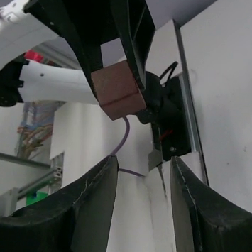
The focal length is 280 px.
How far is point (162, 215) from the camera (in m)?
0.57
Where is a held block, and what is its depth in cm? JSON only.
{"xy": [118, 91], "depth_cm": 20.0}
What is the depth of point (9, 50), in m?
0.41
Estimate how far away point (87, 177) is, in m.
0.11
